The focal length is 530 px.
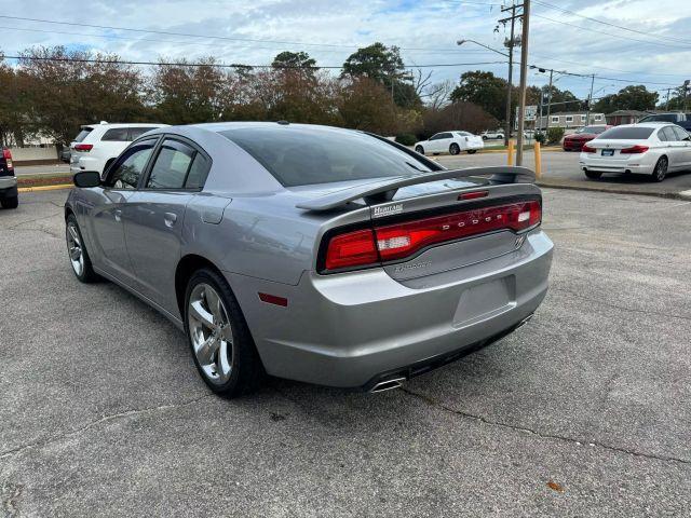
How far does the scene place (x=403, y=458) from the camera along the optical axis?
243 cm

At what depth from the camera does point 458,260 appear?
2.54 meters

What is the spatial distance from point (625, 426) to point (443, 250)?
129 centimetres

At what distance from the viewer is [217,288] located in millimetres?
2777

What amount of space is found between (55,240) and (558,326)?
22.5ft

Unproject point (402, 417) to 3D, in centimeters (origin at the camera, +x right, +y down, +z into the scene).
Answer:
(30, 83, 277)

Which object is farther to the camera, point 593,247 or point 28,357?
point 593,247

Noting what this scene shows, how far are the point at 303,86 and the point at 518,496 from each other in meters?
39.7

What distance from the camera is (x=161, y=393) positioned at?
3051 millimetres

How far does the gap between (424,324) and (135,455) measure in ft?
4.88

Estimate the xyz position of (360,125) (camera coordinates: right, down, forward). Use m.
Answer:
(1.21, -11.11, 43.94)

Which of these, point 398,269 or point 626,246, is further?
point 626,246

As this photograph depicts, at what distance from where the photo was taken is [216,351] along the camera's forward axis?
2.99m

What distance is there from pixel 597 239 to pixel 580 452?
5.37 m

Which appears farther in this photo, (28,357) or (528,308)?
(28,357)

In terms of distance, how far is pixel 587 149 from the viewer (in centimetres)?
1380

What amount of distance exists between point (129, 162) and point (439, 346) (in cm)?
304

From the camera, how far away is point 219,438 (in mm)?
2602

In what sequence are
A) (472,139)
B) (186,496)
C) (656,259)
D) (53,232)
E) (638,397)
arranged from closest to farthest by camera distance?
(186,496) → (638,397) → (656,259) → (53,232) → (472,139)

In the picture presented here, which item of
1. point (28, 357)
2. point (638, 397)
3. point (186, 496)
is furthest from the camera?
point (28, 357)

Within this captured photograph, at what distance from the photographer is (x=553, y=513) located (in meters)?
2.06

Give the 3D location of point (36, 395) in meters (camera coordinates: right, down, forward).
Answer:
(-1.78, 0.79, 3.04)

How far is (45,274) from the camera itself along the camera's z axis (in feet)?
18.6
